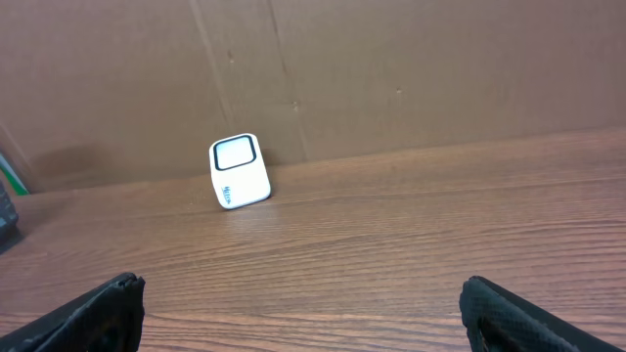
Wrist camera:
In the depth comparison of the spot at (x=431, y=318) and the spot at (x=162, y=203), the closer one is the spot at (x=431, y=318).
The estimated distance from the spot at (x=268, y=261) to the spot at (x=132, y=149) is 527 mm.
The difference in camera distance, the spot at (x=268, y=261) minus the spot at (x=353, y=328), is 108 mm.
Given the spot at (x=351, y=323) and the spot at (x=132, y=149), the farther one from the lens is the spot at (x=132, y=149).
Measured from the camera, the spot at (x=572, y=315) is 255 mm away.
